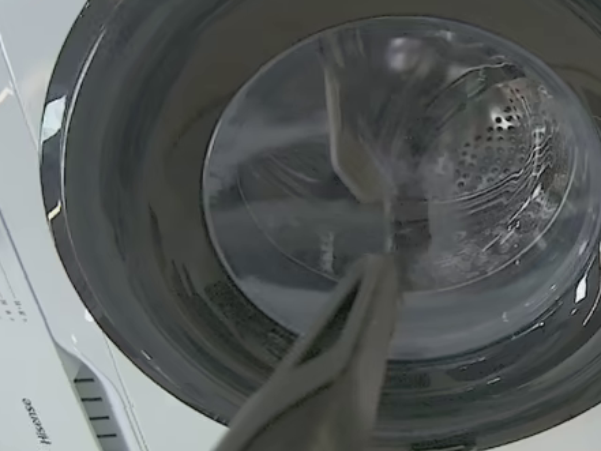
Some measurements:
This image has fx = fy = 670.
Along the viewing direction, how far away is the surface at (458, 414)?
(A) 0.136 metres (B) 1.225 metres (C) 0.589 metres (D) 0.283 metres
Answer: C
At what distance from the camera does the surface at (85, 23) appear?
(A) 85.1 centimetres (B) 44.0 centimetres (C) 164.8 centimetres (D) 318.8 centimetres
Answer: B
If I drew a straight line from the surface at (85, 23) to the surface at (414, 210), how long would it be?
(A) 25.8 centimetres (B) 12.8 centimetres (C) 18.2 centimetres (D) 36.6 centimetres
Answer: A
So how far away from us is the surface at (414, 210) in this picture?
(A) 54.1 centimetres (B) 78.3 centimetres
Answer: A
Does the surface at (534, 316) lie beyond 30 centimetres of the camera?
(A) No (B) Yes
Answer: B
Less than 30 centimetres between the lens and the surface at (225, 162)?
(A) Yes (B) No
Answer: B
